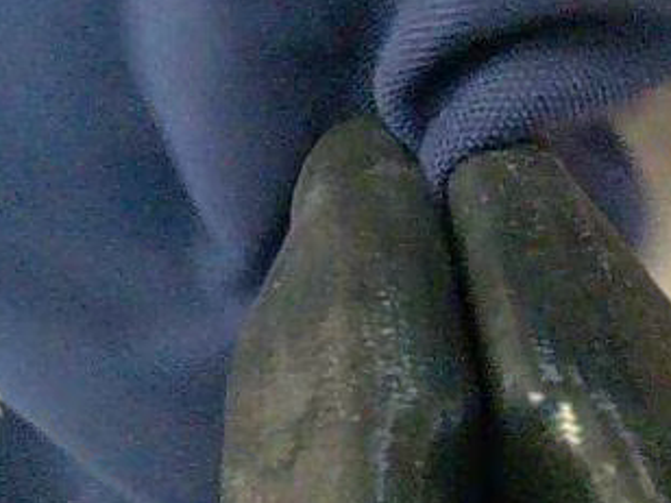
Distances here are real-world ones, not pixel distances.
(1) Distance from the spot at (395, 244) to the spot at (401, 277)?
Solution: 0.3 cm.
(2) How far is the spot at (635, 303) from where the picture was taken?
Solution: 6.3 cm.
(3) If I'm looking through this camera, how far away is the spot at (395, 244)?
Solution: 6.7 cm.
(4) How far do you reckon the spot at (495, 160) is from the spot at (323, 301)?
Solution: 2.1 cm.
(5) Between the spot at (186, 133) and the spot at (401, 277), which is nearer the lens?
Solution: The spot at (401, 277).
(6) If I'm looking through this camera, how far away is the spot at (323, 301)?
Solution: 6.3 cm.
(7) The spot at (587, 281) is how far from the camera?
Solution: 6.3 cm.
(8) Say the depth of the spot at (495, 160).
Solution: 7.4 cm.
